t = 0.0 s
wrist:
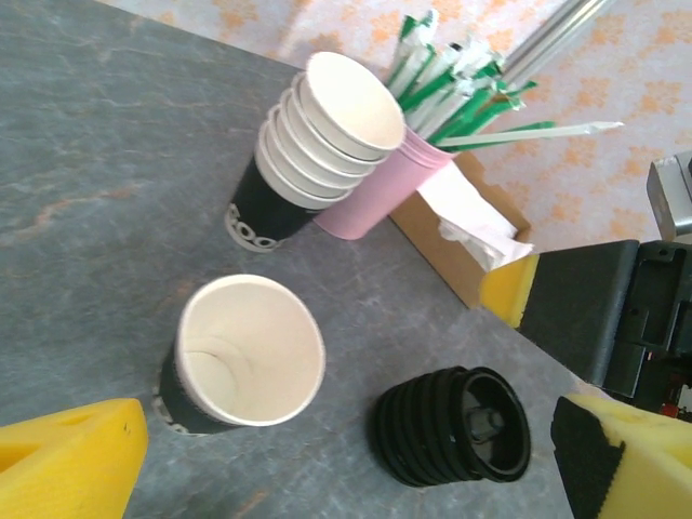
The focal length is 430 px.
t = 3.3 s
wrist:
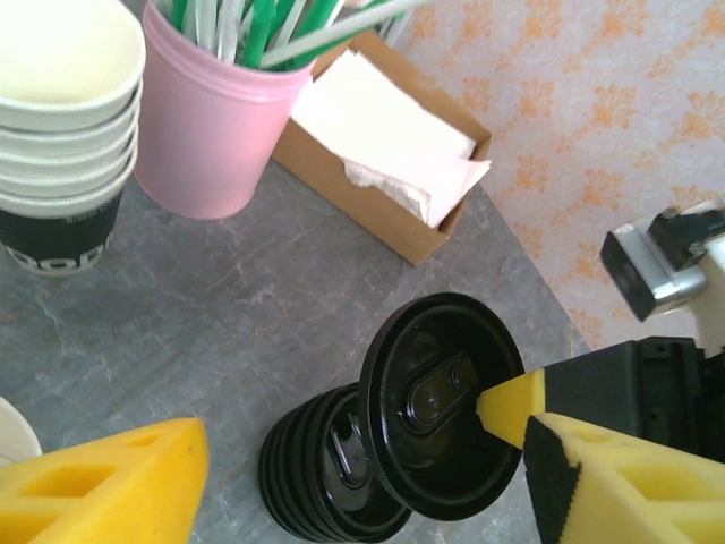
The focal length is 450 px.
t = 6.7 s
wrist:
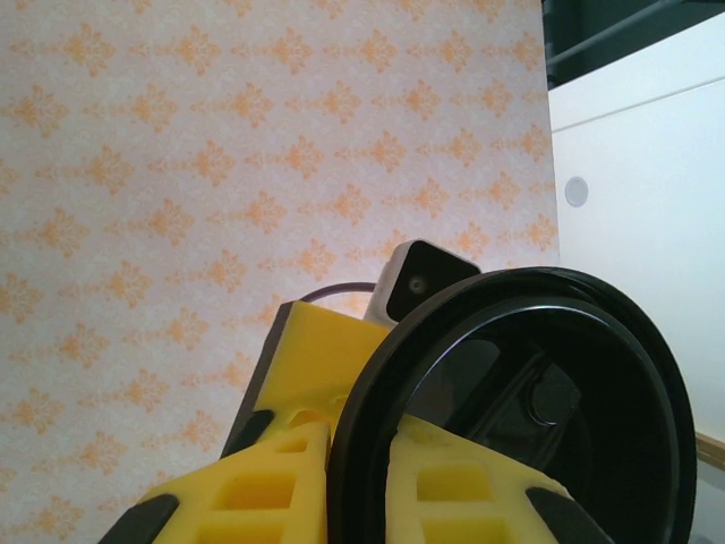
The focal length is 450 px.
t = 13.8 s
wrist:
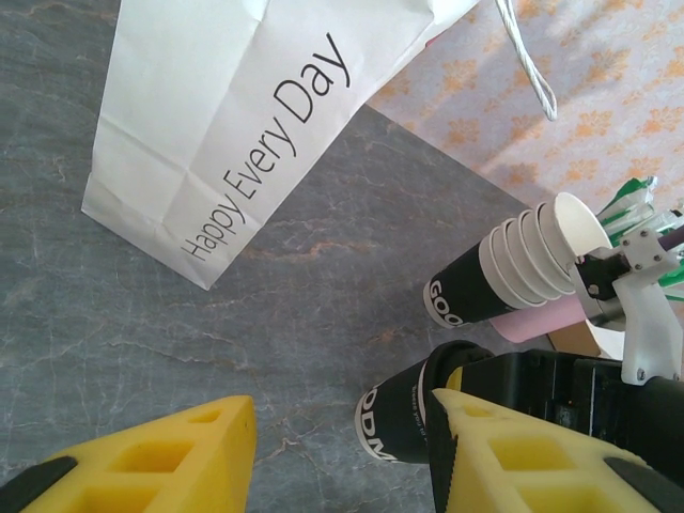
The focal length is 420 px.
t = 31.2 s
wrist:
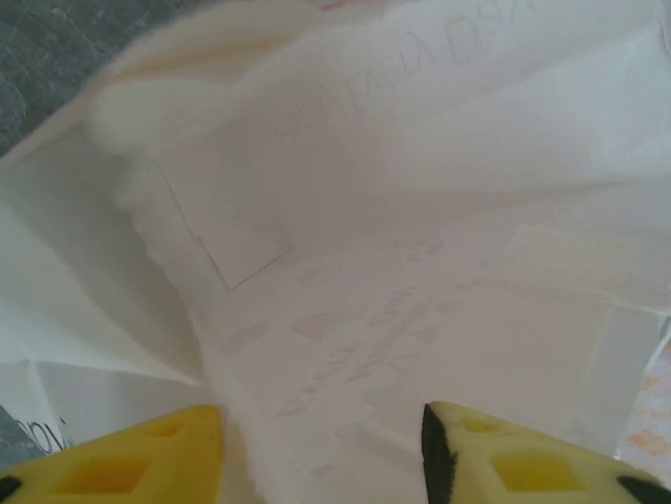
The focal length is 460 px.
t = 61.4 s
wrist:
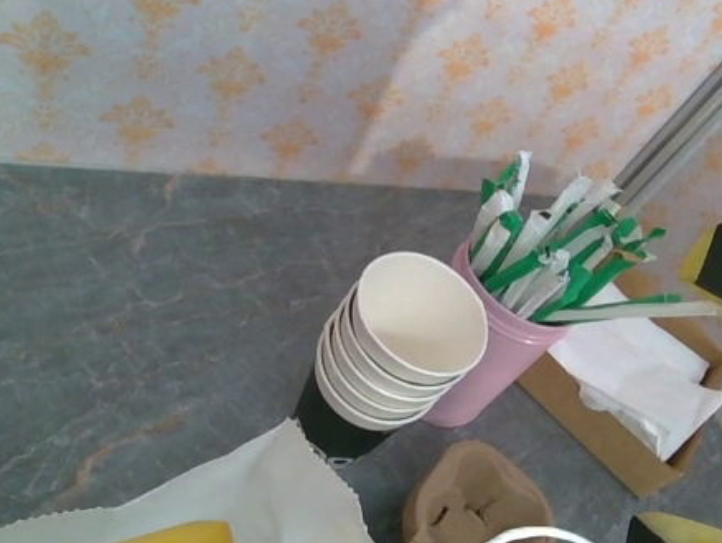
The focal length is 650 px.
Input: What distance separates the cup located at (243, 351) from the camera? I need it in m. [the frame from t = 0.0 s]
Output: 0.316
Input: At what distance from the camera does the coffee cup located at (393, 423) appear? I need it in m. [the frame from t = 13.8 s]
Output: 0.314
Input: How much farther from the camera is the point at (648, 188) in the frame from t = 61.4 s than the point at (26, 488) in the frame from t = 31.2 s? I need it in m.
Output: 0.799
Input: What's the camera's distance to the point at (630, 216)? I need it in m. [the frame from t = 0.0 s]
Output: 0.639
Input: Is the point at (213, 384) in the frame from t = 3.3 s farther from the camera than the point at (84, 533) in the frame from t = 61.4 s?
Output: yes
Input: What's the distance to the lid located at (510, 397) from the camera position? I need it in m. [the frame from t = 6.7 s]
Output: 0.108
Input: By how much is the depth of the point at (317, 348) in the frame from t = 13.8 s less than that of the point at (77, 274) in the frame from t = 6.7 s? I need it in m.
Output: 0.169
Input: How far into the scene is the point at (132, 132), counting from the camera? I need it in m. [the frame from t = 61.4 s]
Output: 0.605
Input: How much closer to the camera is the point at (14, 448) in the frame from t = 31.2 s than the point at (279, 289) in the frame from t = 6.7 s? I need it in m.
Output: 0.374
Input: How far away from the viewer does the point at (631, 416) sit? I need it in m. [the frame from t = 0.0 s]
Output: 0.077
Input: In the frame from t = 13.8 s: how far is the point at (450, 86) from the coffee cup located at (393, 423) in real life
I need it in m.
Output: 0.476
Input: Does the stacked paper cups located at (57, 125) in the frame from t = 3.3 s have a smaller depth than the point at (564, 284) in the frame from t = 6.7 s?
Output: no
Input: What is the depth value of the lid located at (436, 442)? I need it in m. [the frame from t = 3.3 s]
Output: 0.195
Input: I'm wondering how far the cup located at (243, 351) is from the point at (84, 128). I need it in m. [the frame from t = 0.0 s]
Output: 0.243
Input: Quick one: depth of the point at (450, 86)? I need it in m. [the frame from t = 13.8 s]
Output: 0.593
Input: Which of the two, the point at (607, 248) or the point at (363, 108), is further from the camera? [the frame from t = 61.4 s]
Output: point at (363, 108)
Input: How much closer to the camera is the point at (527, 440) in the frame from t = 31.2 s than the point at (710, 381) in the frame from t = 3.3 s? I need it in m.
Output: 0.093
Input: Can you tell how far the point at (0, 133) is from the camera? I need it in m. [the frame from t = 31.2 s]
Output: 0.246
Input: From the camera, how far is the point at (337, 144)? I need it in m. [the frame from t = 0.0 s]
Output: 0.288
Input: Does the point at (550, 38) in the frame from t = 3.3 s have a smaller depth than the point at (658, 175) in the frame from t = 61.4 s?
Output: yes
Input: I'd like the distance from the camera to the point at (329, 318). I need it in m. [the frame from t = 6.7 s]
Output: 0.127
